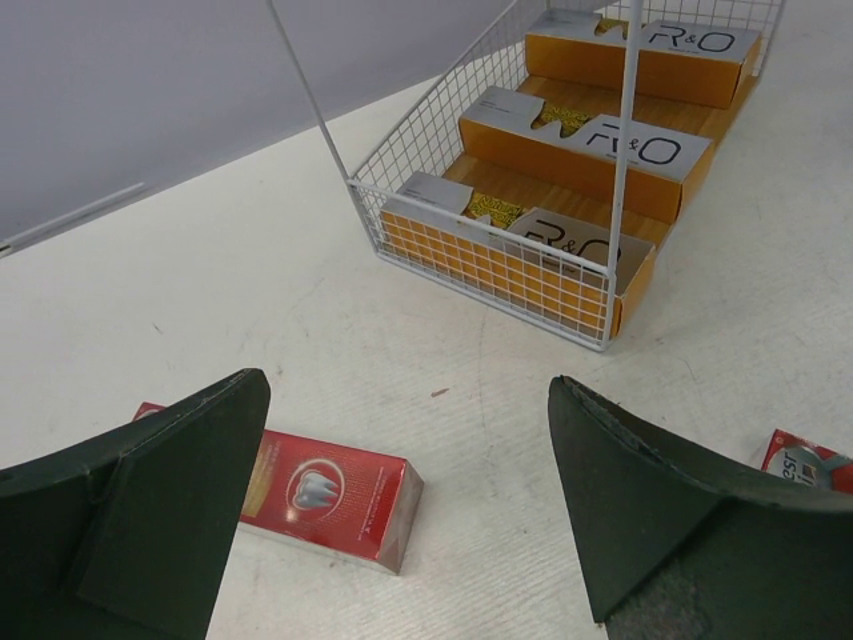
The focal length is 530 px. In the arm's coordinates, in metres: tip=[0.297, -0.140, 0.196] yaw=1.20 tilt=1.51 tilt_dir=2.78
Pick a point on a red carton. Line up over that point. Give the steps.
Red carton: at (795, 459)
Spot straight below the gripper: (484, 542)
Gap right in the picture ≈ 0.154 m
Gap up in the picture ≈ 0.022 m
Picture right, in the arm's axes = (cos(yaw), sin(yaw)) = (cos(1.20), sin(1.20)) = (0.362, 0.932)
Picture up, in the arm's axes = (-sin(yaw), cos(yaw)) = (-0.932, 0.362)
Move = gap right × picture right + gap up × picture up = 0.154 × (0.362, 0.932) + 0.022 × (-0.932, 0.362) = (0.035, 0.151) m
Goal = tip + move = (0.297, -0.140) + (0.035, 0.151) = (0.332, 0.011) m
Distance to move = √(0.035² + 0.151²) = 0.155 m
Lined up before the move (within 0.02 m)? 0.155 ≥ 0.02, so no
